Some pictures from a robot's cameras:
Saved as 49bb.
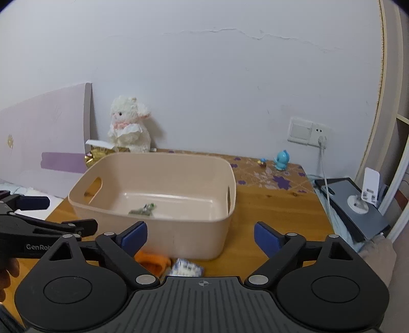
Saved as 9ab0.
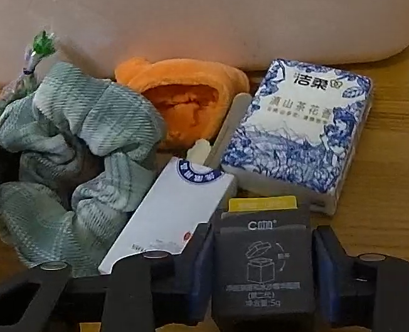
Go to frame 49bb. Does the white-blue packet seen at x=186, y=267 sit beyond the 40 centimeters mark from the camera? No
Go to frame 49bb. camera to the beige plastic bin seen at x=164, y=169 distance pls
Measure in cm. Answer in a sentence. It's about 45.2 centimeters away.
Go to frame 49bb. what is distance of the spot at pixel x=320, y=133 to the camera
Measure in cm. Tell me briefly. Roughly 62.5 centimeters from the viewpoint.
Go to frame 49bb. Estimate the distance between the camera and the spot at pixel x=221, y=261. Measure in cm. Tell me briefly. Roughly 33.7 centimeters.
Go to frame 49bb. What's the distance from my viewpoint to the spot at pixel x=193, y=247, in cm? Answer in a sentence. That's 29.6 centimeters.
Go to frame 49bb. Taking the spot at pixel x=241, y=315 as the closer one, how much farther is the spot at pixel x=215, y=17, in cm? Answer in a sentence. My estimate is 42.1 centimeters.
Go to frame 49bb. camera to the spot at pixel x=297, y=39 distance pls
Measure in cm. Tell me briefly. Roughly 46.0 centimeters.
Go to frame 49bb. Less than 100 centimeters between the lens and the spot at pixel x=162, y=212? Yes
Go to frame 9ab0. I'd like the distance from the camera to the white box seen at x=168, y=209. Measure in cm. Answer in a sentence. The camera is 18.9 centimeters from the white box seen at x=168, y=209.
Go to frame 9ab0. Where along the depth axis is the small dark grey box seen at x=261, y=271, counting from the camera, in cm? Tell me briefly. Around 12.8 centimeters.
